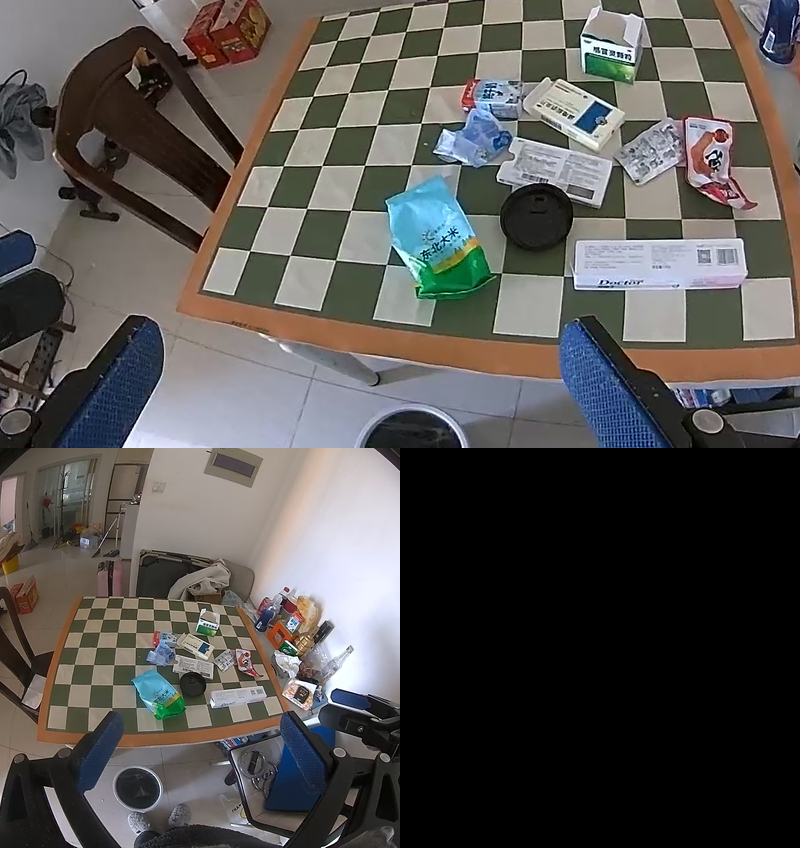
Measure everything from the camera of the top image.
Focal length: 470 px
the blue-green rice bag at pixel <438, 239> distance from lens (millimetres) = 569
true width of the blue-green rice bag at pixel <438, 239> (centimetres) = 9.6
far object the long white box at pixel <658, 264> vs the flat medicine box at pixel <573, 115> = flat medicine box
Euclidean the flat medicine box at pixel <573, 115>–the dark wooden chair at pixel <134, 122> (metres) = 0.944
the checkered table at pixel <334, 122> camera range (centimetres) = 79.9
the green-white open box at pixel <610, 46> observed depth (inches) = 23.4
